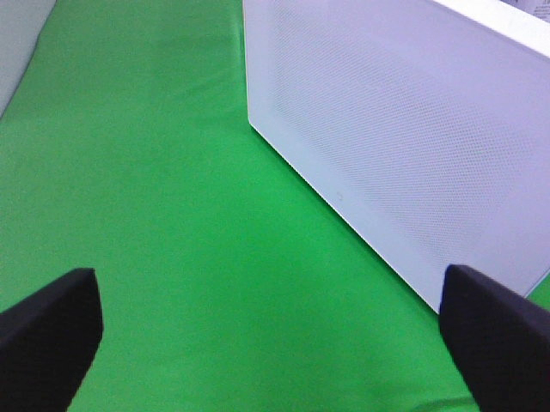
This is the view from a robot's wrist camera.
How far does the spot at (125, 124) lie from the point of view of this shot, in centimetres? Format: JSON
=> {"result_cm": 54.1}
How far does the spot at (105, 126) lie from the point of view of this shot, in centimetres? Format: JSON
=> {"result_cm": 54.0}
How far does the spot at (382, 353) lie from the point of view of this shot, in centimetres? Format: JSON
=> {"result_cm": 35.0}
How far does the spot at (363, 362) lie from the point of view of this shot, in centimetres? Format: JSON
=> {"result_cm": 34.6}
